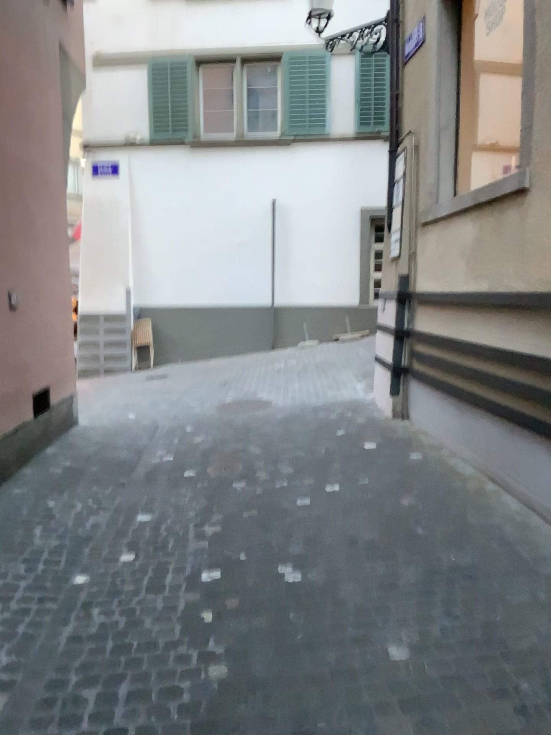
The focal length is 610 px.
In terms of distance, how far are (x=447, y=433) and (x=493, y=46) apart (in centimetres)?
279

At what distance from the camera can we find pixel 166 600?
2961 mm

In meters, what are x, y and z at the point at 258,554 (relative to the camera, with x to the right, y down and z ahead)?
(-0.09, 1.08, 3.42)

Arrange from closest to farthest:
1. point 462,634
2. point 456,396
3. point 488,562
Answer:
1. point 462,634
2. point 488,562
3. point 456,396

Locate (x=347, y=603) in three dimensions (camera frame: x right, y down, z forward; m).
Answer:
(0.34, 1.12, 2.83)

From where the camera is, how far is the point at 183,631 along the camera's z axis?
267 centimetres

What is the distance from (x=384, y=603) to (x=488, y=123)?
3.07 metres

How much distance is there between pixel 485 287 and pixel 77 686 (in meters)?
3.32

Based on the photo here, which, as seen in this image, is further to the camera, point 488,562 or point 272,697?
point 488,562

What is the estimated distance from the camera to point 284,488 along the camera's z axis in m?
4.51

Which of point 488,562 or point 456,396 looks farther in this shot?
point 456,396

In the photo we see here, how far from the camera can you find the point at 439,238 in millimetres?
4984

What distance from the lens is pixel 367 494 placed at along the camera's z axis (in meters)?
4.27

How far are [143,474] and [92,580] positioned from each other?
1.79 metres

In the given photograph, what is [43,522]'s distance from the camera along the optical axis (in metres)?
3.96

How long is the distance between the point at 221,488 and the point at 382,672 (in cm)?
241

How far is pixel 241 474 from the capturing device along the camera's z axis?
4891 millimetres

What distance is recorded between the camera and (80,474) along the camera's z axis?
16.3ft

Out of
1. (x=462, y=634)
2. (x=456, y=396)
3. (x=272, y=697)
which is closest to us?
(x=272, y=697)

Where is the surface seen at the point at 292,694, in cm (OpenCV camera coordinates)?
(7, 121, 222)

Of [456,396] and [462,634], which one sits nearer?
[462,634]

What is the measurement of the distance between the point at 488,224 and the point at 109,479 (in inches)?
133

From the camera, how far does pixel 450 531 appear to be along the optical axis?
139 inches
